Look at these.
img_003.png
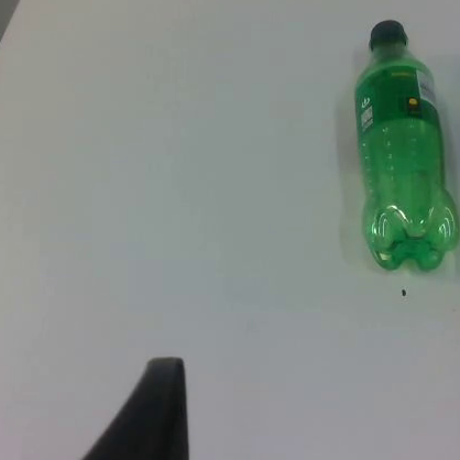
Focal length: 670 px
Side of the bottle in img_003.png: right.
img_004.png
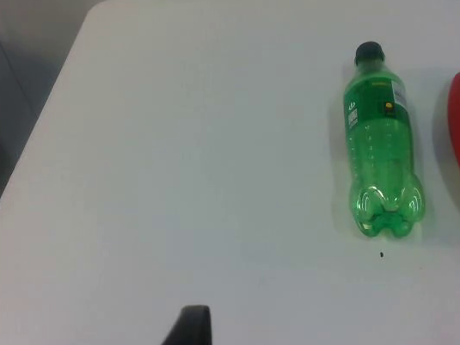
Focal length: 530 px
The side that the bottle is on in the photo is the right.
